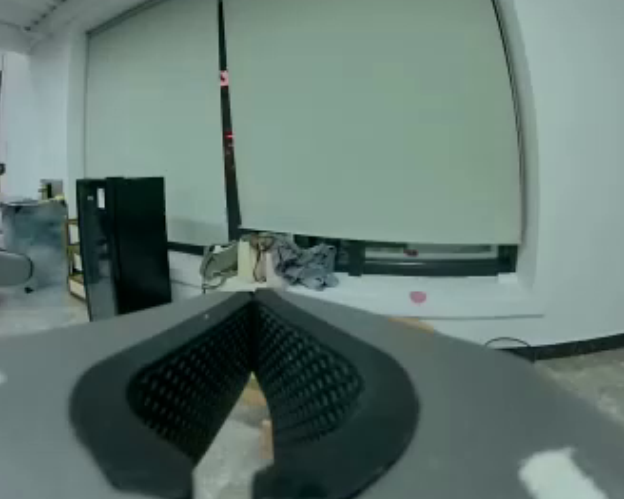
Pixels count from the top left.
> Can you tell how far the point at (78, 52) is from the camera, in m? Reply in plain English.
Along the camera's viewing axis, the point at (78, 52) is 1.75 m out.
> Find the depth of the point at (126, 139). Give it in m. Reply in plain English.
Judging by eye, the point at (126, 139) is 1.98 m from the camera.
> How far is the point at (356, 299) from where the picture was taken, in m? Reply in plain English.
The camera is separated from the point at (356, 299) by 1.58 m.
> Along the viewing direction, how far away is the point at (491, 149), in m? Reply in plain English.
The camera sees the point at (491, 149) at a depth of 1.32 m.
